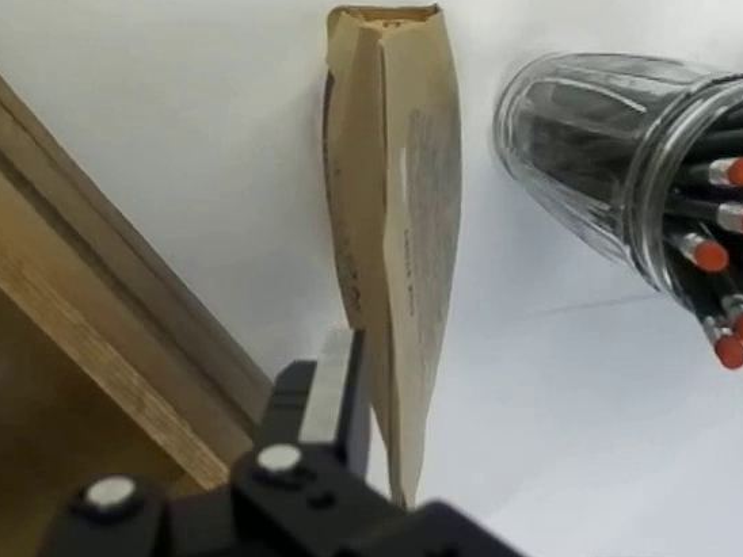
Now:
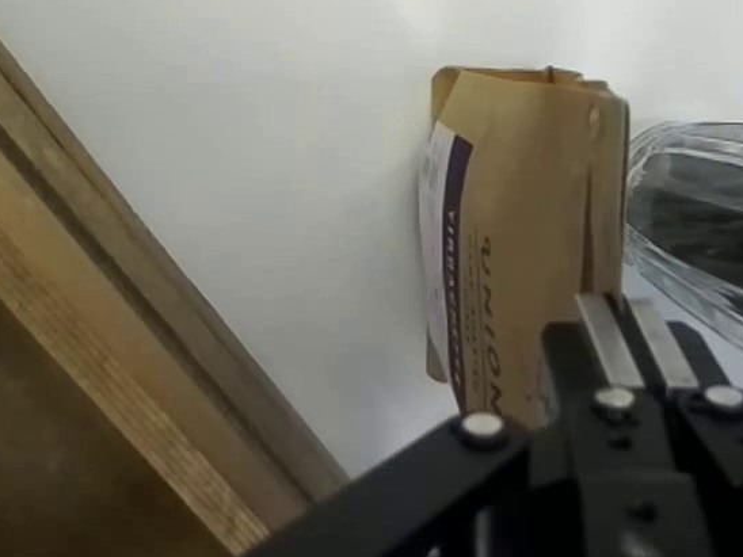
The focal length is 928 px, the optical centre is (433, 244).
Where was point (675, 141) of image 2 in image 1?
[554, 71]
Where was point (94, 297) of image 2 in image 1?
[12, 215]
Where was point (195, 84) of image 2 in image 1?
[110, 25]
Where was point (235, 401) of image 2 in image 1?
[150, 308]
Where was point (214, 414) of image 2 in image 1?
[128, 316]
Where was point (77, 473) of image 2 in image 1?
[20, 382]
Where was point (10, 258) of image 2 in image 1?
out of view
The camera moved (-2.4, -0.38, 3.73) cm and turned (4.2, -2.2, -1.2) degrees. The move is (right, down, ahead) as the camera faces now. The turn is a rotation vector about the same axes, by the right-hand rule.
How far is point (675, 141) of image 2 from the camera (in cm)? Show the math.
Same point in image 1: (554, 71)
Lens distortion: small
Without the rotation = (554, 71) rotated by (-4.2, 2.2, 1.2) degrees = (592, 143)
Shift in x = 592 − 675 = -83 px
Pixels from centre = 592 − 433 = 159 px
Depth = (focal length × move right − pixels from centre × move ahead) / shift = (928 × (-2.4) − 159 × 3.73) / (-83) = (-2227.2 − 593.07) / (-83) = -2820.27 / (-83) = 34.0 cm
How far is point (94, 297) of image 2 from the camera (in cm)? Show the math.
Same point in image 1: (12, 215)
Lens distortion: small
Without the rotation = (12, 215) rotated by (-4.2, 2.2, 1.2) degrees = (54, 275)
Shift in x = 54 − 94 = -40 px
Pixels from centre = 54 − 433 = -379 px
Depth = (focal length × move right − pixels from centre × move ahead) / shift = (928 × (-2.4) − (-379) × 3.73) / (-40) = (-2227.2 − (-1413.67)) / (-40) = -813.53 / (-40) = 20.3 cm
